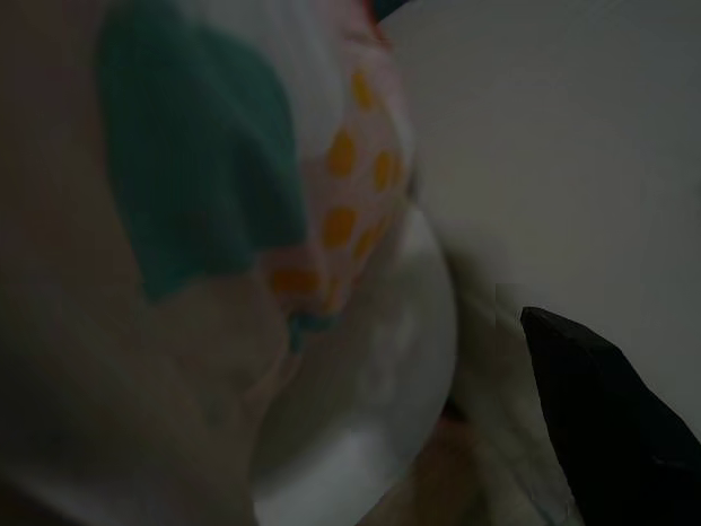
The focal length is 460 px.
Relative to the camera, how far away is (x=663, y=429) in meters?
0.070

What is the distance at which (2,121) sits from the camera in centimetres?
6.9

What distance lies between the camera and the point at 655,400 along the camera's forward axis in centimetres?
7.4

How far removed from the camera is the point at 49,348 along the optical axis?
67mm

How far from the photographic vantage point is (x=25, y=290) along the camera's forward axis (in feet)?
0.209

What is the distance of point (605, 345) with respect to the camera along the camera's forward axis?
0.085 meters
